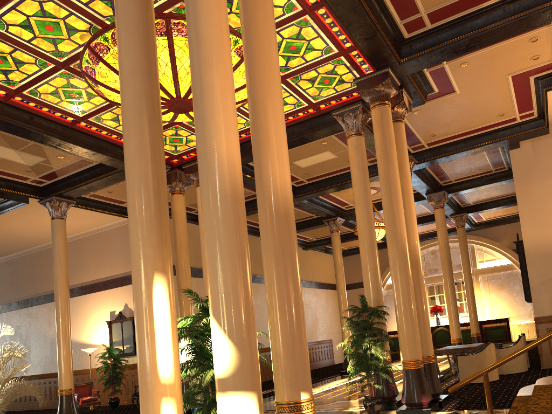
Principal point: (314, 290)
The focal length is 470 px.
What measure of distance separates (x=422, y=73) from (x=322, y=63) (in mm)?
2047

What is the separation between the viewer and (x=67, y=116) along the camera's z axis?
351 inches

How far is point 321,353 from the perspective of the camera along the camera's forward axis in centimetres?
2352

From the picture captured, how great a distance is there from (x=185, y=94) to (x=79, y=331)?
12328 mm

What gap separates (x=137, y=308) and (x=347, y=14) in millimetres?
5159

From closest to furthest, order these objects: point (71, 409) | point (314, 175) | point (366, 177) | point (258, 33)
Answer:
point (258, 33) < point (366, 177) < point (71, 409) < point (314, 175)

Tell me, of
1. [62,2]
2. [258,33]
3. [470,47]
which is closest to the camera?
[258,33]

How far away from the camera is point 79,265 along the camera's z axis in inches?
678

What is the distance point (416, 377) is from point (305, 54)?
570 centimetres

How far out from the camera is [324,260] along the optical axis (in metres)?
25.4

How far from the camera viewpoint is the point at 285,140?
179 inches

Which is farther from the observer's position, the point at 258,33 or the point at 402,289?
the point at 402,289

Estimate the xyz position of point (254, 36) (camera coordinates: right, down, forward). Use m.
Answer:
(-0.61, -2.47, 4.56)

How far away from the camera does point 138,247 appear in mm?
3999

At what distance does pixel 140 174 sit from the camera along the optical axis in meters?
4.06

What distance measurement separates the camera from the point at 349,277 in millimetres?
26957

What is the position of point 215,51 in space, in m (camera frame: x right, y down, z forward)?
(-0.81, -1.93, 3.78)

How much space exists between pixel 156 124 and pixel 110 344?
13520mm

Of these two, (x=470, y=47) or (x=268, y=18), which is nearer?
(x=268, y=18)

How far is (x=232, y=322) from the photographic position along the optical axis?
3.54 m

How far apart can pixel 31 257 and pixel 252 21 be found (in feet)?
57.7

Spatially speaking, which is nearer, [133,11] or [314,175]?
[133,11]

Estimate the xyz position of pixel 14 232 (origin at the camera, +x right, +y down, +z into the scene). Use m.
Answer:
(-10.35, -2.02, 16.22)
